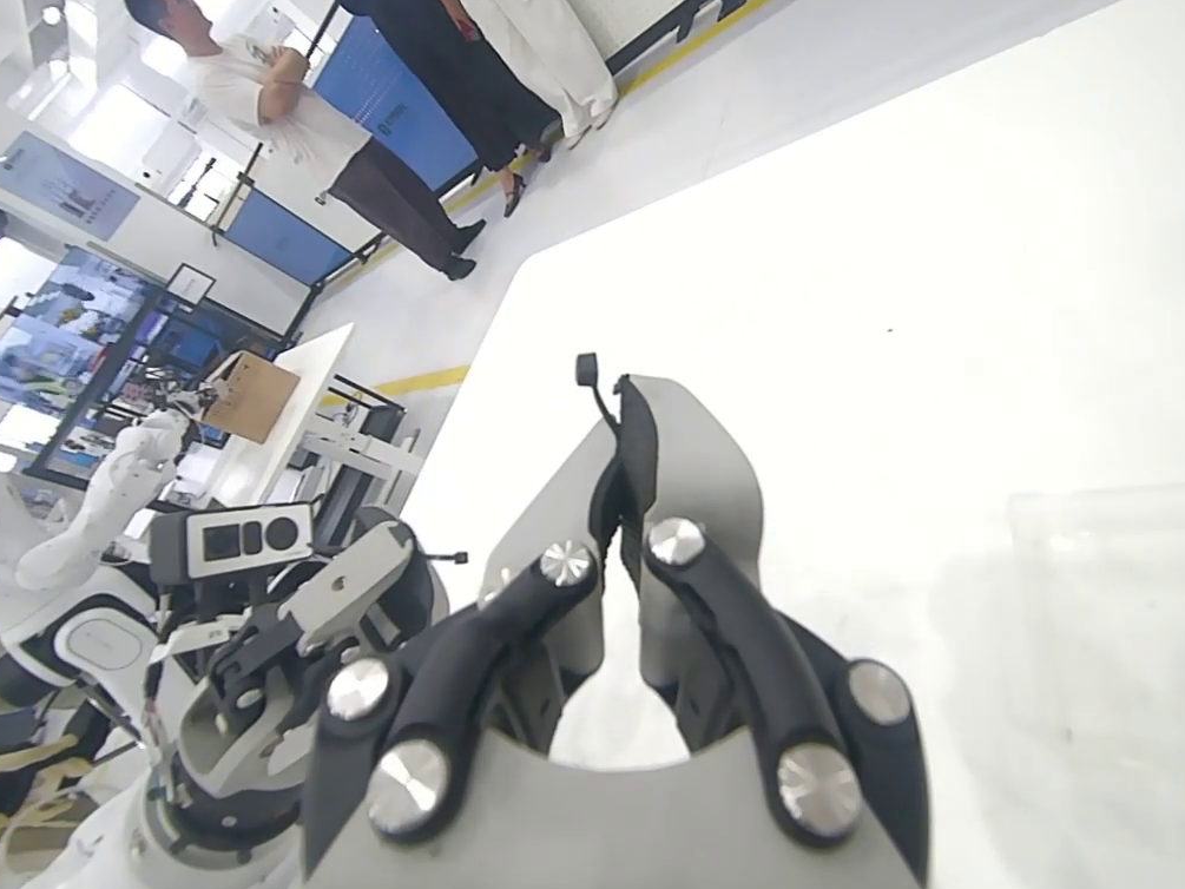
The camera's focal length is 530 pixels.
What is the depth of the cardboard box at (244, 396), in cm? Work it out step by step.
Physical span ≈ 22.7 cm
Edges: (227, 432), (263, 359)
Apparent span = √((263 - 227)² + (432 - 359)²) = 81 px
Depth = focal length × physical span / apparent span = 530 × 22.7 / 81 = 148.5 cm
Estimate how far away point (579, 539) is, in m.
0.091
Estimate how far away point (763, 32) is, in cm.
195.7
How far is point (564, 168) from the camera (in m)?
2.598
